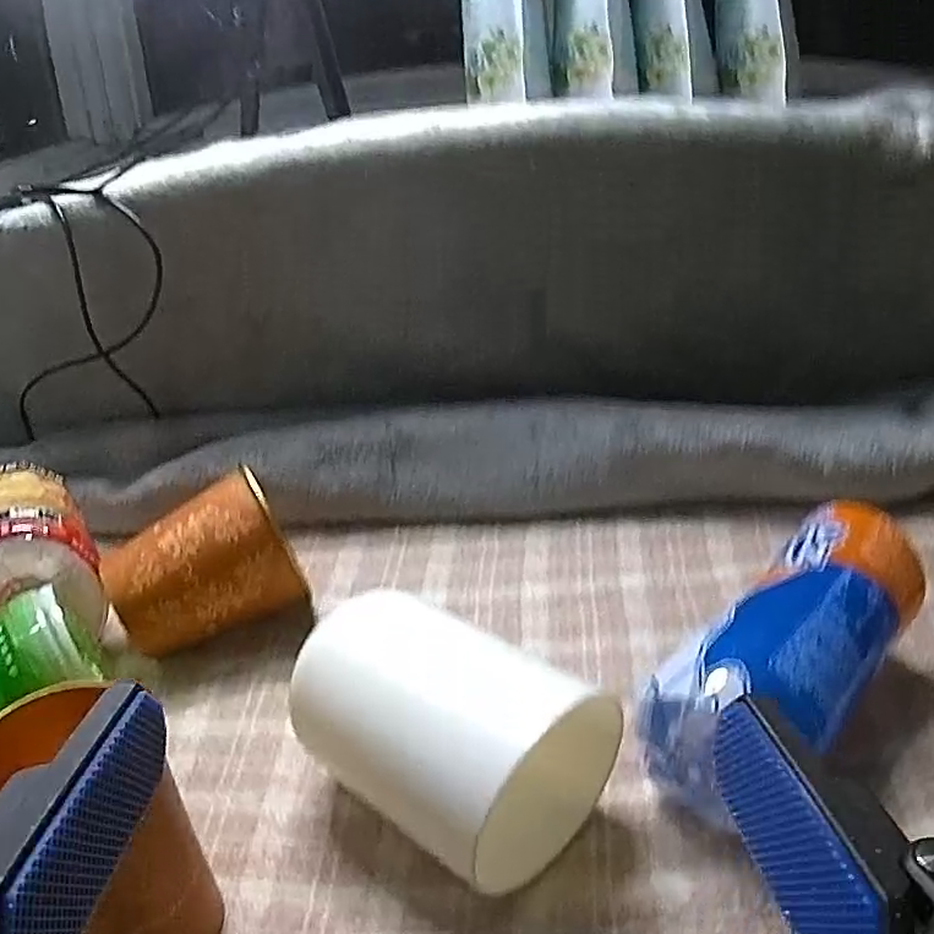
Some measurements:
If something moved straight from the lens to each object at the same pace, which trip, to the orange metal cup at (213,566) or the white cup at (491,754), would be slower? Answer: the orange metal cup
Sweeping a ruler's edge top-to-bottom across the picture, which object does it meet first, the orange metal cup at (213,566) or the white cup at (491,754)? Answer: the orange metal cup
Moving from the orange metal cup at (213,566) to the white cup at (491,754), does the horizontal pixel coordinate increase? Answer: yes
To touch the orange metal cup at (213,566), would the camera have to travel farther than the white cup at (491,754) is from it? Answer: yes
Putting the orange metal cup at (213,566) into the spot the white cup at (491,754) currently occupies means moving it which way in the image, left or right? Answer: right
